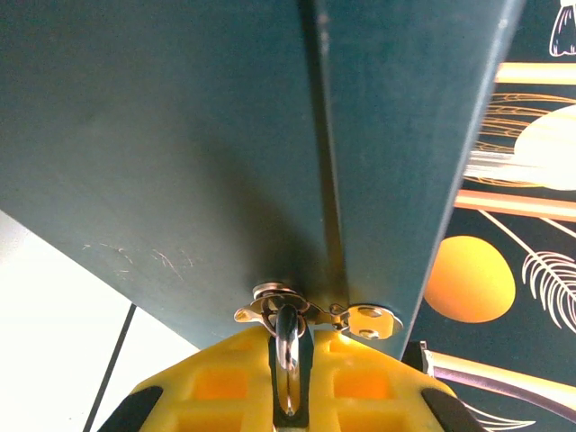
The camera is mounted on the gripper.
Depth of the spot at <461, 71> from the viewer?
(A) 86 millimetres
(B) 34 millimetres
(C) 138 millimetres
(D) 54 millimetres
B
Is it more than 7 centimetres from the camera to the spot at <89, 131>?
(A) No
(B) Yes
A
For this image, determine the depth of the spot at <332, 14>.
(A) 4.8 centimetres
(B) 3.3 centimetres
B
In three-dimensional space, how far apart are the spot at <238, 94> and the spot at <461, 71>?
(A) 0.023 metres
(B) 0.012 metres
A
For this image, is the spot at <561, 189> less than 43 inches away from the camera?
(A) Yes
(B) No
A
